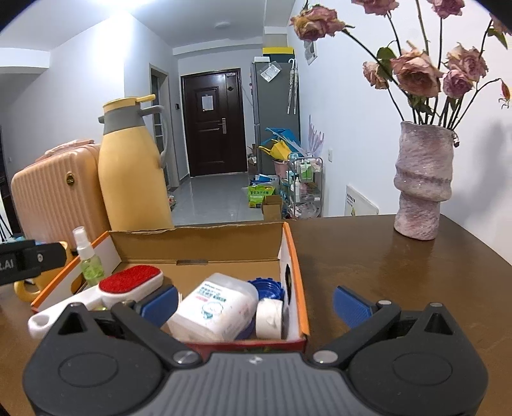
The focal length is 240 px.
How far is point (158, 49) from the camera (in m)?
2.74
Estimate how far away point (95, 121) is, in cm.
211.4
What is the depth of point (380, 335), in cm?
7.4
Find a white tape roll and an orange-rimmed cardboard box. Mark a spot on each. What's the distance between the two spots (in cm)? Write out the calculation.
White tape roll: at (269, 312), depth ≈ 23.1 cm
Orange-rimmed cardboard box: at (246, 252), depth ≈ 39.0 cm
Gap across the image ≈ 5.6 cm
Depth gap = 39.0 − 23.1 = 15.9 cm
Distance = √(gap across the image² + depth gap²) = √(5.6² + 15.9²) = 16.9 cm
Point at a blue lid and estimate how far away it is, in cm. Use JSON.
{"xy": [271, 289], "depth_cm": 29.7}
